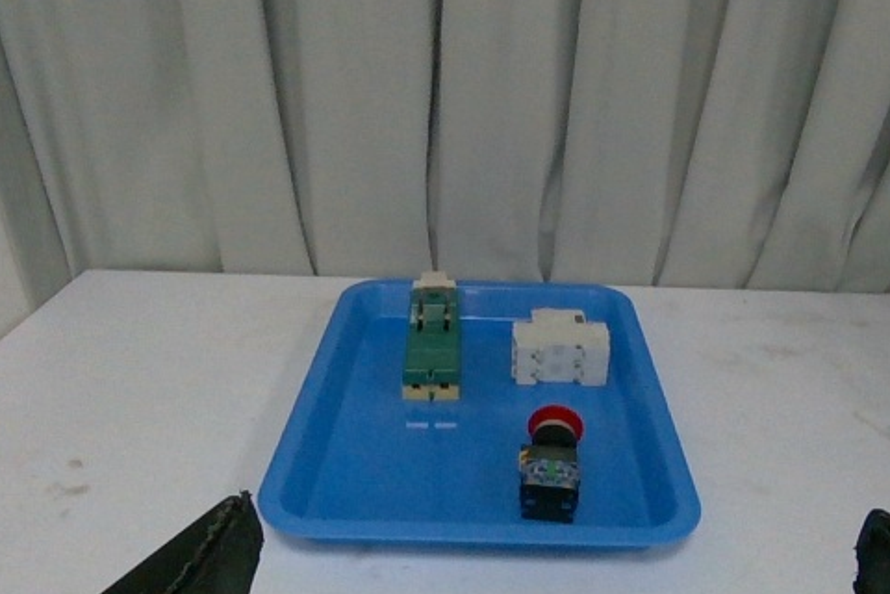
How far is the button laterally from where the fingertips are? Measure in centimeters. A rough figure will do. right 4 cm
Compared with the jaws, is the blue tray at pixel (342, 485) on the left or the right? left
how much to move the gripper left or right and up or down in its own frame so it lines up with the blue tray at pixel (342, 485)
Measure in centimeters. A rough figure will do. left 10 cm and down 25 cm
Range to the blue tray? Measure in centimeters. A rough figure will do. about 49 cm
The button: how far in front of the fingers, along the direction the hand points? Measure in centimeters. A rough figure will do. about 28 cm
